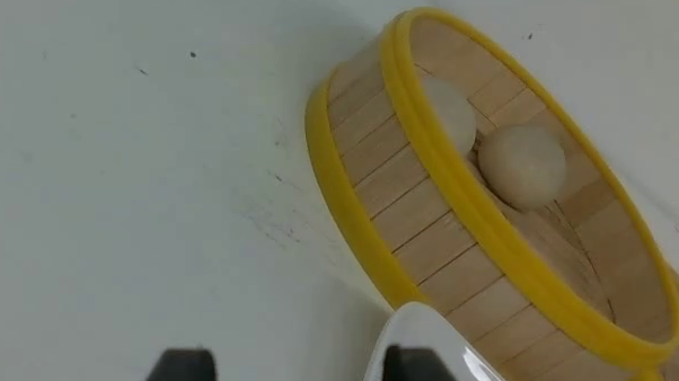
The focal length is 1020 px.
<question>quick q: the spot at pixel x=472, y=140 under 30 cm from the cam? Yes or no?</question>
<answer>No.</answer>
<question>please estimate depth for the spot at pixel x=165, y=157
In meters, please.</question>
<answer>It's roughly 0.383 m from the lens.</answer>
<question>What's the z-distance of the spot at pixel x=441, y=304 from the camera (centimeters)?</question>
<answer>I'd say 45.9 cm.</answer>
